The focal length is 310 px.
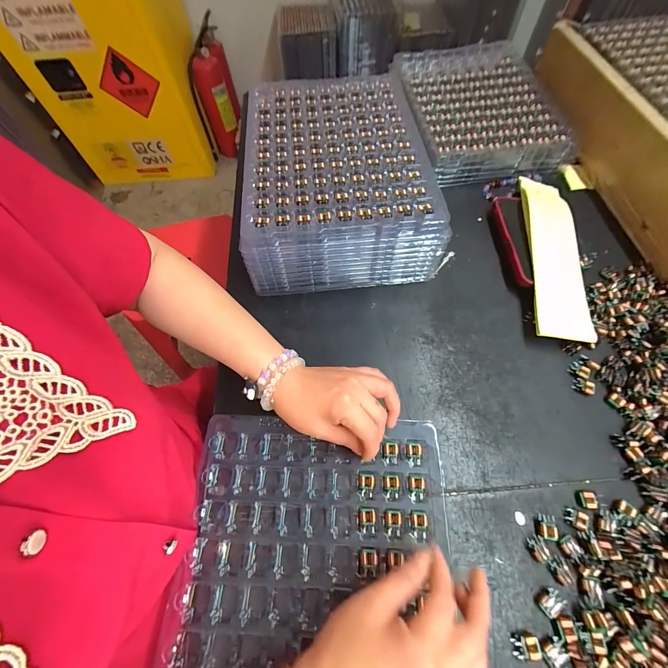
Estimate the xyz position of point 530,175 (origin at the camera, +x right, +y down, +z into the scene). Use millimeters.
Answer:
(320, -258, 500)

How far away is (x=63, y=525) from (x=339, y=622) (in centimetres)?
17.8

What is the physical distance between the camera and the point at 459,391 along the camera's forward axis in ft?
1.155

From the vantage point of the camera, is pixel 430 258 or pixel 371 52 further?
pixel 371 52

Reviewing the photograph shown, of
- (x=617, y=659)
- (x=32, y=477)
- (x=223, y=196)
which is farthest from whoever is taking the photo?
(x=223, y=196)

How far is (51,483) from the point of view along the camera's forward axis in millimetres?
160

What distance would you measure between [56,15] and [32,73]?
0.259 meters

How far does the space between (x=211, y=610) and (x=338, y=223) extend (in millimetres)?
381

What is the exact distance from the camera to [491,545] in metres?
0.283

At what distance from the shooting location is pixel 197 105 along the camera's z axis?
1.536 m

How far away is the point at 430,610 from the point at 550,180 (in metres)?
0.618

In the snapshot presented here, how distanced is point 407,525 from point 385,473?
4.7 cm

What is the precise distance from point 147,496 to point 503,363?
0.374 m

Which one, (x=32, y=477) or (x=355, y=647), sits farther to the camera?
(x=355, y=647)

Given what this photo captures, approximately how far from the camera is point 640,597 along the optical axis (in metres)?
0.250

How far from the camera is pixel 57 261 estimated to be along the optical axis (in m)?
0.189

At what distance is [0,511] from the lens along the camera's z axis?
0.493 feet

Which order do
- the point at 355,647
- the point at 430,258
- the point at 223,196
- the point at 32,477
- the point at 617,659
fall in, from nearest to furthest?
1. the point at 32,477
2. the point at 355,647
3. the point at 617,659
4. the point at 430,258
5. the point at 223,196

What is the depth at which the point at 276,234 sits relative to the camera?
0.344 metres

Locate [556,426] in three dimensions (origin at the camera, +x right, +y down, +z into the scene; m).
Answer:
(0.240, 0.099, 0.332)

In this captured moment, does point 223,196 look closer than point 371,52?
No

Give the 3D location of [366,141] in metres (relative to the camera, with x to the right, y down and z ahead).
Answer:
(0.044, -0.262, 0.419)

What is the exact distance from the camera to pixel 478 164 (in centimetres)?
48.1
